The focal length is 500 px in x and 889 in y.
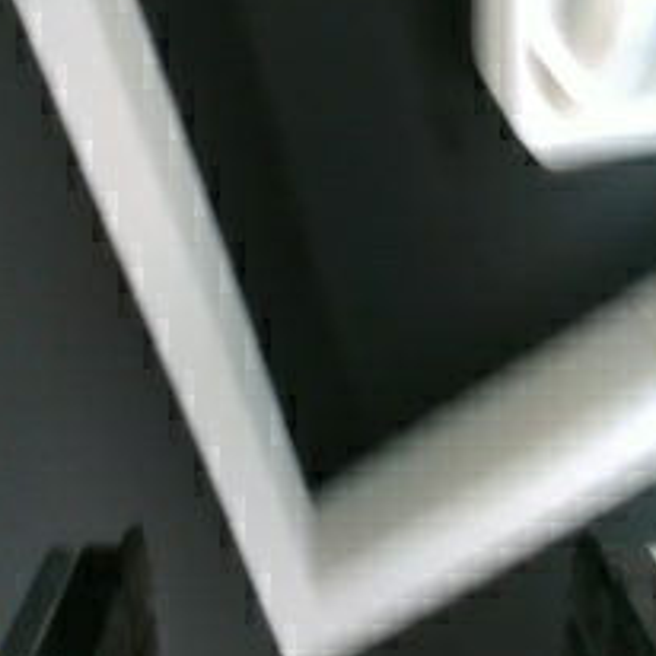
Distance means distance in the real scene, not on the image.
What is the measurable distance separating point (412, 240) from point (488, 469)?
61 mm

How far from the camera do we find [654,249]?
0.208 meters

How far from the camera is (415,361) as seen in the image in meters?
0.219

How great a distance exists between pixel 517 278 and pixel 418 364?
45 millimetres

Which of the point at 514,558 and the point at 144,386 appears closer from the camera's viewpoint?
the point at 144,386

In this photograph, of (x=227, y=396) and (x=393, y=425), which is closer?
(x=227, y=396)

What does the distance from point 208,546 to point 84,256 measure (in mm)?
97

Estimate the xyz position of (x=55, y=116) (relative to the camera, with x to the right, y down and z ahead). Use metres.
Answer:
(-0.099, -0.043, 0.182)

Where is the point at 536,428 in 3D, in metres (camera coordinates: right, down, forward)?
(0.084, 0.023, 0.205)

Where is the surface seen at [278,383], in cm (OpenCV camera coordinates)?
(-2.2, 1.4, 22.0)

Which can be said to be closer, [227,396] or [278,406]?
[227,396]

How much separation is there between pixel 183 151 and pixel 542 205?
0.139 m

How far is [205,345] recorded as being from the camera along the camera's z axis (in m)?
0.176

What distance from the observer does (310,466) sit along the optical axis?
233mm

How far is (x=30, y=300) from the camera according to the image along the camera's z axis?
202 mm

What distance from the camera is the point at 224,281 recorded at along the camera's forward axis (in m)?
0.193

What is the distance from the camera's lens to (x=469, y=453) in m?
0.213

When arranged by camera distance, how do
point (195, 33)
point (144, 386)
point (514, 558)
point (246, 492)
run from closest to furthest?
point (195, 33), point (246, 492), point (144, 386), point (514, 558)

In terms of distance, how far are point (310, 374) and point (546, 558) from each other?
5.31 inches

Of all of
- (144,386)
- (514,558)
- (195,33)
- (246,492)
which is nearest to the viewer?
(195,33)

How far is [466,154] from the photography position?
19.3 centimetres

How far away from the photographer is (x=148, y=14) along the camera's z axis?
17.3 centimetres

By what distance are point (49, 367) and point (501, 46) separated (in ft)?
0.622
